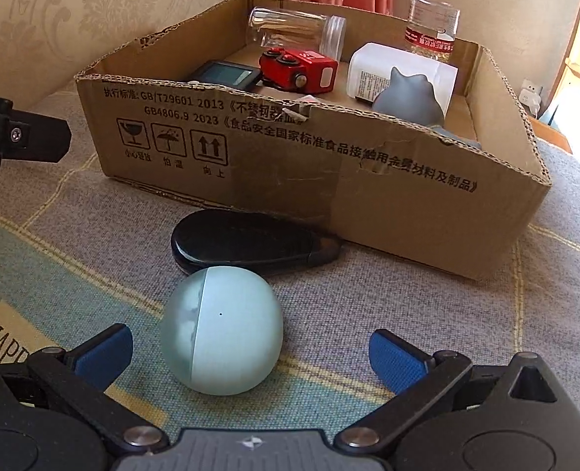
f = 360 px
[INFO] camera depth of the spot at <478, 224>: 15.9 cm.
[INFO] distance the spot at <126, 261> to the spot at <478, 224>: 18.0 cm.
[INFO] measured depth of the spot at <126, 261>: 18.3 cm.
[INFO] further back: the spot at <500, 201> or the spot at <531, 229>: The spot at <531, 229>.
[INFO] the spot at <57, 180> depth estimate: 21.8 cm.
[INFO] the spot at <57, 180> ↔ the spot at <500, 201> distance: 26.6 cm.
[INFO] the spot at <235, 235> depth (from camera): 18.5 cm.
